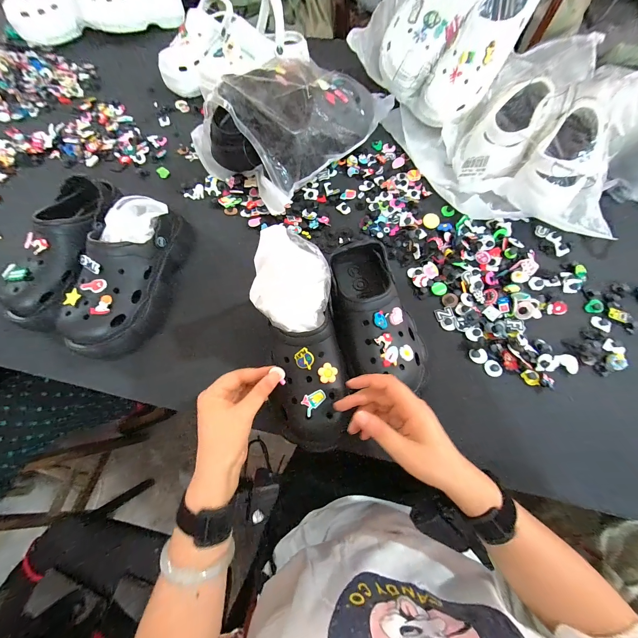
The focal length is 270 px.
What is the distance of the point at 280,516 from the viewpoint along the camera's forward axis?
0.457m

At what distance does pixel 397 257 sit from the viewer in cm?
47.7

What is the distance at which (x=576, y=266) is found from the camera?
17.82 inches

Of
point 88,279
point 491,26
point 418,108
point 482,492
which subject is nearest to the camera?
point 482,492

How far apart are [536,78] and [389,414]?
62.3 centimetres

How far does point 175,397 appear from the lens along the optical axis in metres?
0.420

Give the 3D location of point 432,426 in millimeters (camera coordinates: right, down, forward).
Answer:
(110, 105, 261)

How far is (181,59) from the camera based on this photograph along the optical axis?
0.597 m

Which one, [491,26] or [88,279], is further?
[491,26]

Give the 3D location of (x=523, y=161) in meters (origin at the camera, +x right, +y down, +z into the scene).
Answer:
(0.371, -0.285, 0.485)

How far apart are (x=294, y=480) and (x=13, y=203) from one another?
798 mm

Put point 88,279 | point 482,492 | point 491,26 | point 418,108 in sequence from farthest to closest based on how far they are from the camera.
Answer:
point 418,108, point 491,26, point 88,279, point 482,492

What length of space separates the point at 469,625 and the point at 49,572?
32.49 inches

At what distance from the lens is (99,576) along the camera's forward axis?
0.608m

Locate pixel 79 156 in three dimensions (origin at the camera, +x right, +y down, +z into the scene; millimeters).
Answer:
(-519, -353, 582)

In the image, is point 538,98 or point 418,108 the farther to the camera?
point 418,108

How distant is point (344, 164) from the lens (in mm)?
568

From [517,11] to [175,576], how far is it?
91.4 cm

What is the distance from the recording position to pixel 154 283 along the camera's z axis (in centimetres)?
41.8

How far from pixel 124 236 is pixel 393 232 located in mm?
431

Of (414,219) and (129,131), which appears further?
(129,131)

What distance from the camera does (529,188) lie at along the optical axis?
1.472 ft

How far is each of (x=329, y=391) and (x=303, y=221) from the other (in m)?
0.331
